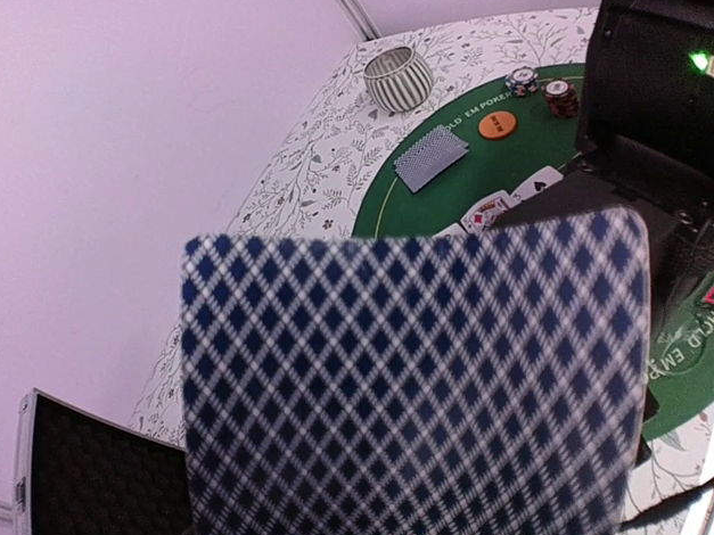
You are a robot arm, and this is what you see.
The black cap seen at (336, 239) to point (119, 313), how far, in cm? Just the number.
can't see any black cap

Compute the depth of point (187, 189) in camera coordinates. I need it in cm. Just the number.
58.8

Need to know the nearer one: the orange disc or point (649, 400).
point (649, 400)

